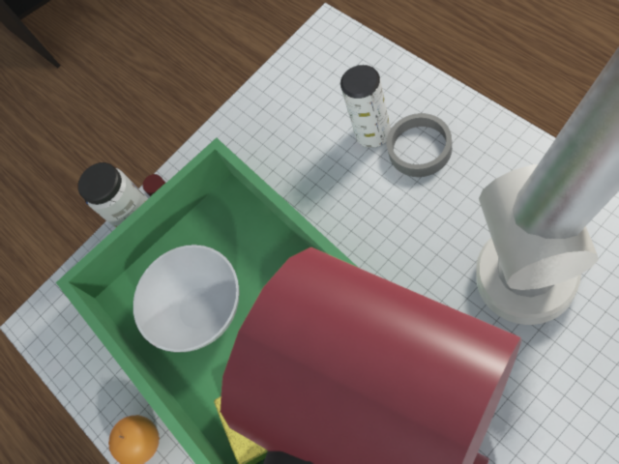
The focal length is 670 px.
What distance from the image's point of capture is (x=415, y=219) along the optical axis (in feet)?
3.03

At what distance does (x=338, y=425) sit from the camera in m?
0.28

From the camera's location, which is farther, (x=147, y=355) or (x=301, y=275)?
(x=147, y=355)

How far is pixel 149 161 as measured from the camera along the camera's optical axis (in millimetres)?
1941

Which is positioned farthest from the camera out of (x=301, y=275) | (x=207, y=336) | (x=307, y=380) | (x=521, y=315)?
(x=207, y=336)

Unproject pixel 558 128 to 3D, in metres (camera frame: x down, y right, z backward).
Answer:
(-0.263, 0.629, -1.700)

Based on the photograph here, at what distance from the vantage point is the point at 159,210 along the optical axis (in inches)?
37.62

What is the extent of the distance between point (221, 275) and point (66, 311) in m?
0.25

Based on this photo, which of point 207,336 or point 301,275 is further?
point 207,336

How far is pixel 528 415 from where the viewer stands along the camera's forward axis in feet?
2.60

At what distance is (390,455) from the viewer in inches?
10.56

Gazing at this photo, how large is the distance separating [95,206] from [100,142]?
1170mm

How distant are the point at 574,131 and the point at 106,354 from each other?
68.5cm

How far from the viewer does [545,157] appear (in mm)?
616

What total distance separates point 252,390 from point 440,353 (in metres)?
0.08

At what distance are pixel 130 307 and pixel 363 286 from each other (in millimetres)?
721

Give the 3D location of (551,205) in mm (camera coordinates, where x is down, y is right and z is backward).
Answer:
(-24, 223, -620)

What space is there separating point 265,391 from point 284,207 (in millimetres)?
610

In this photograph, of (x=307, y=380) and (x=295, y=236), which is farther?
(x=295, y=236)

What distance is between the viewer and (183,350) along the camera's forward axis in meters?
0.86

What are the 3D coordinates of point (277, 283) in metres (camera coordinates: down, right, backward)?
(0.023, -0.015, -0.304)

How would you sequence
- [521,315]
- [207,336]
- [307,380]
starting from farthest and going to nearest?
[207,336]
[521,315]
[307,380]

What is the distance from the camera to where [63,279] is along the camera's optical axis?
36.31 inches
